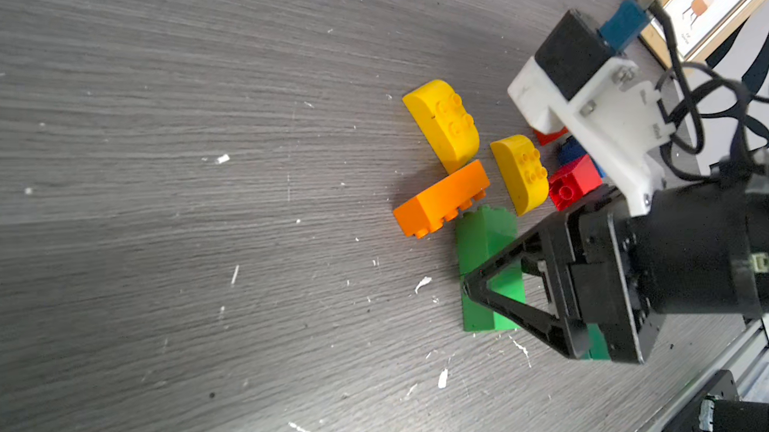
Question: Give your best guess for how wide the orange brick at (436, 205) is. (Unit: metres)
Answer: 0.026 m

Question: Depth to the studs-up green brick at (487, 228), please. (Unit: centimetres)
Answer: 24.3 cm

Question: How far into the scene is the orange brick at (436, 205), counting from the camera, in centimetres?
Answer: 23.0 cm

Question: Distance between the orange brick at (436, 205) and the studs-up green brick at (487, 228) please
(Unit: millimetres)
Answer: 39 mm

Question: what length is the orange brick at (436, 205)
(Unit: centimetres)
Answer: 6.8 cm

